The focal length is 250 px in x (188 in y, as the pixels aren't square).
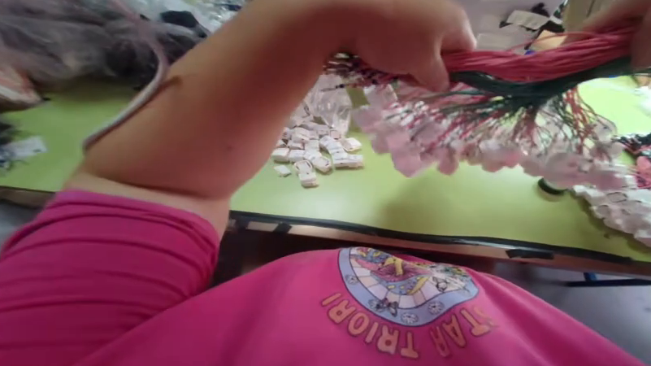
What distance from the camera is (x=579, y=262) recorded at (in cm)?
34.4

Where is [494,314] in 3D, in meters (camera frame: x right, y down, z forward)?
(0.125, 0.130, 0.164)

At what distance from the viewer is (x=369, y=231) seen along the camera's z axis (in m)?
0.393

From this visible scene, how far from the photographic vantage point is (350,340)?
0.168m

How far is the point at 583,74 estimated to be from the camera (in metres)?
0.185

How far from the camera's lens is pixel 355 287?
20.8cm

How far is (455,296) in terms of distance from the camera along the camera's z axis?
0.170m

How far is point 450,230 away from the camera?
0.373 meters

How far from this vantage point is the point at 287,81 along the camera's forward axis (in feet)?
0.575

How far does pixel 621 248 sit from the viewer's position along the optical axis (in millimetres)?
333

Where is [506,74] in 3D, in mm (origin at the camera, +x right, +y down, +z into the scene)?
(152, -122, 189)

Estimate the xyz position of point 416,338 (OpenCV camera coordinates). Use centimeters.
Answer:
(6.5, 14.6, 16.8)
